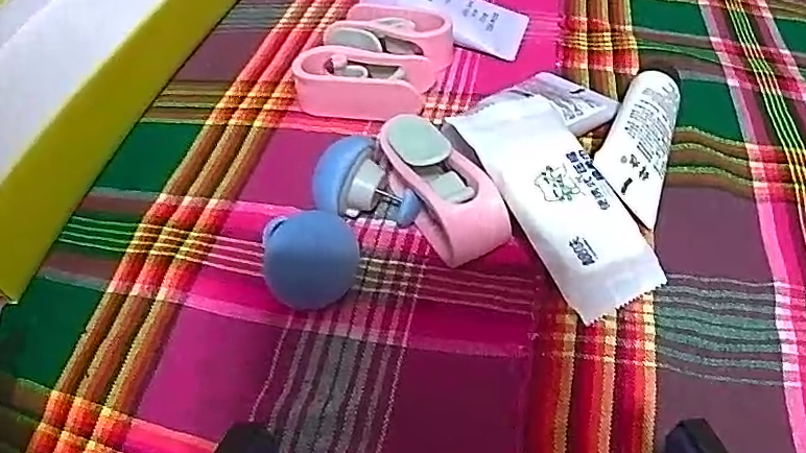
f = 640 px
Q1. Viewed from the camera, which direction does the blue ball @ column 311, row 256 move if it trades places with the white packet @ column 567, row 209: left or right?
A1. right

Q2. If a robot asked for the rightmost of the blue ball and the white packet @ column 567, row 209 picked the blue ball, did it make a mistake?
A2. yes

